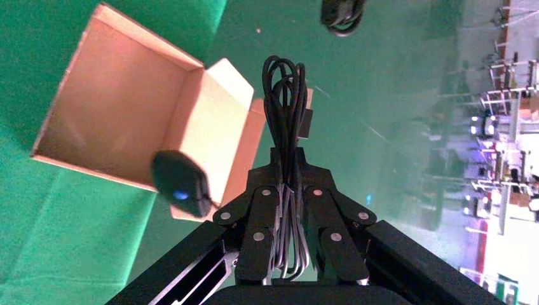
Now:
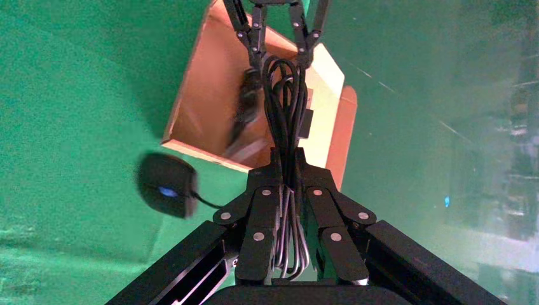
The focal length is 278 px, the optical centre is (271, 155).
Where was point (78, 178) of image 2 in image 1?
out of view
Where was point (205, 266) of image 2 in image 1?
on the gripper
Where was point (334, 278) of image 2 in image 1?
on the gripper
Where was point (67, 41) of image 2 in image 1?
out of view
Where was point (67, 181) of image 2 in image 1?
out of view
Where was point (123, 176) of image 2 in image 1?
out of view
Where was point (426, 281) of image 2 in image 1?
on the gripper
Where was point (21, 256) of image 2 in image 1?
out of view
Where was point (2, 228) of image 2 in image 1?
out of view
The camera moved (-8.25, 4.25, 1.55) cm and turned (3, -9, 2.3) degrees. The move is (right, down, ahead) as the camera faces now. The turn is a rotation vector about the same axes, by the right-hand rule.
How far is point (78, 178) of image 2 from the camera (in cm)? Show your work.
Match in image 1: out of view, so can't triangulate
Depth by eye ≈ 35.2 cm
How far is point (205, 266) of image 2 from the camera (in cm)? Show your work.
Match in image 1: it moves with the camera, so can't triangulate
Depth by eye ≈ 8.8 cm
